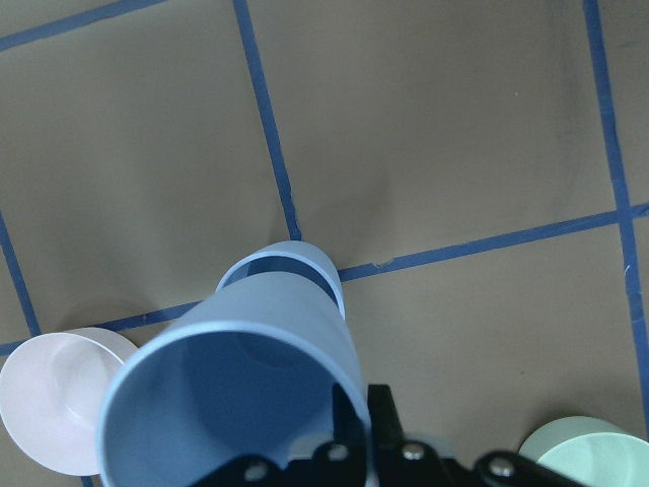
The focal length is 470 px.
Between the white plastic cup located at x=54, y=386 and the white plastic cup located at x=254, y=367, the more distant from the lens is the white plastic cup located at x=54, y=386.
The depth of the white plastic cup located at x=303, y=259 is 31.0 cm.
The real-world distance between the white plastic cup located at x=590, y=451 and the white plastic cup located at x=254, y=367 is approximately 30.7 cm.
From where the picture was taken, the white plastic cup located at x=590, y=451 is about 37.9 cm away.
